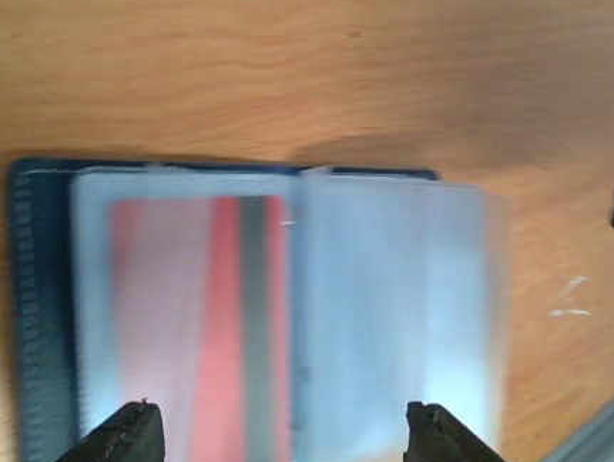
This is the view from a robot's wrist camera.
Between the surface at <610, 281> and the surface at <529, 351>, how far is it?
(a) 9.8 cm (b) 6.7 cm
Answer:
(a)
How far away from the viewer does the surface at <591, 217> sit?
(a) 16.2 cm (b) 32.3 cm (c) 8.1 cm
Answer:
(b)
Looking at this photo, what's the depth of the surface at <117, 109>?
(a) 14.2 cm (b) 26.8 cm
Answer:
(a)
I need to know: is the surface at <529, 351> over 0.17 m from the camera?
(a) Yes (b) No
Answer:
(a)
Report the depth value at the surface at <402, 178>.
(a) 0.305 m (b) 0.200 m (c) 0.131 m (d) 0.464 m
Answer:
(b)
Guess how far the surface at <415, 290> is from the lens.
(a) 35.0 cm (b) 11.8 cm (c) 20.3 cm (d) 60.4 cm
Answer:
(c)
